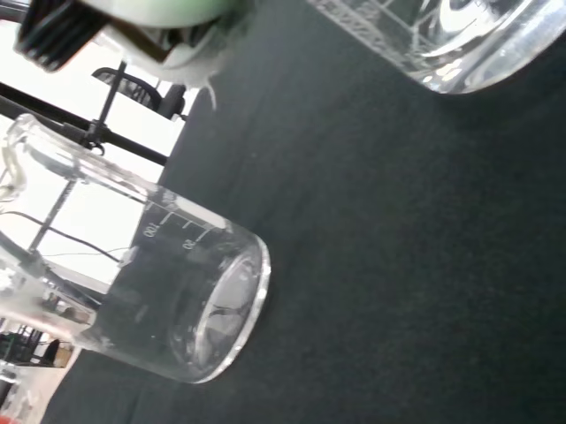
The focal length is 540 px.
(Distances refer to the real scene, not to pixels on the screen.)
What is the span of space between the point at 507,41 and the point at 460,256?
4.9cm

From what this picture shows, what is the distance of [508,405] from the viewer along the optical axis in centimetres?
9.1

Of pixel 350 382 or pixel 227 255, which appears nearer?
pixel 350 382

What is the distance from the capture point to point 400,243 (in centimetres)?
13.7

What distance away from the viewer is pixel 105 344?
0.582 ft

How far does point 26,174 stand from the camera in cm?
16.2

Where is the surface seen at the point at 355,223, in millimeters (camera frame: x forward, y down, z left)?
(161, 3, -21)

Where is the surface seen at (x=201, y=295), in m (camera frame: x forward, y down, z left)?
(0.186, 0.028, 0.029)

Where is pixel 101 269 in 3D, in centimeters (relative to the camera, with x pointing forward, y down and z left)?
(17.1, 1.8, 5.8)

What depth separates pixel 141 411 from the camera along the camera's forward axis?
0.813 feet

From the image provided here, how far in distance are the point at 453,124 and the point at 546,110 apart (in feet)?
0.096

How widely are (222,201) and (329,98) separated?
3.79 inches

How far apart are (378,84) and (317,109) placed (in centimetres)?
4.6

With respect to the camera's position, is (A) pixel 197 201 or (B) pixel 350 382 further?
(A) pixel 197 201

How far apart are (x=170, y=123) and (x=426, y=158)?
288.7cm

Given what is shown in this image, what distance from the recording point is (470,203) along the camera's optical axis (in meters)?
0.122

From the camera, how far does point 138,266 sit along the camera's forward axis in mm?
177

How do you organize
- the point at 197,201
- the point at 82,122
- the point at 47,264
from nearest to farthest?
1. the point at 47,264
2. the point at 197,201
3. the point at 82,122

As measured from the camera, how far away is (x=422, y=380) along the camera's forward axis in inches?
4.32

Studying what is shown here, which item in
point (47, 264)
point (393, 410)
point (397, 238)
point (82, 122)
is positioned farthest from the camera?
point (82, 122)

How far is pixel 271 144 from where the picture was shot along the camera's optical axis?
0.270m

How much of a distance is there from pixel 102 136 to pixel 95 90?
1.424 m

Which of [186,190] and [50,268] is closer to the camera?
[50,268]
